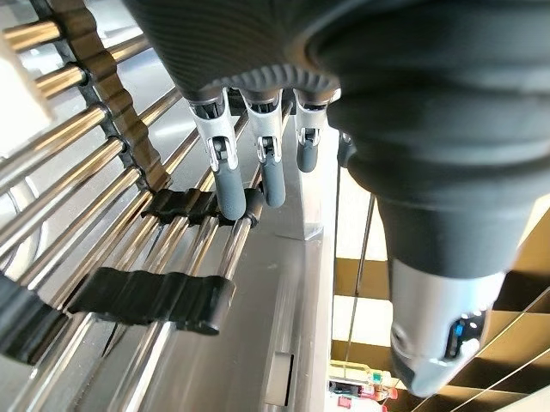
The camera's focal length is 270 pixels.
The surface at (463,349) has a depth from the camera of 0.08 metres.
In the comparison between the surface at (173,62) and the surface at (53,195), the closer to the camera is the surface at (173,62).
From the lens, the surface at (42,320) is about 0.10 metres away.
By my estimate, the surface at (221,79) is 0.08 metres from the camera.
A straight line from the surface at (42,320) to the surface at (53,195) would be 0.05 metres long.
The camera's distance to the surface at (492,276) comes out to 0.07 metres.
